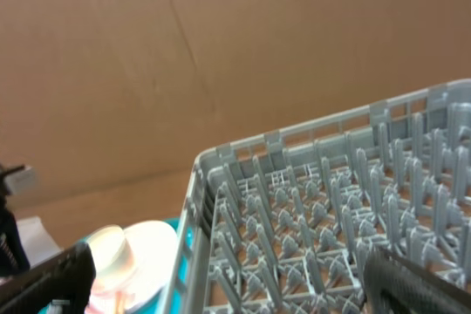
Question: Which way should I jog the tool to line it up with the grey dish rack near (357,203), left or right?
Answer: Horizontally, the grey dish rack near (357,203) is offset from the gripper to the right.

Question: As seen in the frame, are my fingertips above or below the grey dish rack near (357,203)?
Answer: In the frame, the fingertips are below the grey dish rack near (357,203).

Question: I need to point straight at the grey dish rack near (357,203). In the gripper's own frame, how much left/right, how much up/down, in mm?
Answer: Aligning the claw with the grey dish rack near (357,203) in the end effector's frame takes 192 mm to the right and 170 mm down.

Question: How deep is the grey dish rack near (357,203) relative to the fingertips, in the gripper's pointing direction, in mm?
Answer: The along-axis distance from the fingertips to the grey dish rack near (357,203) works out to 285 mm.

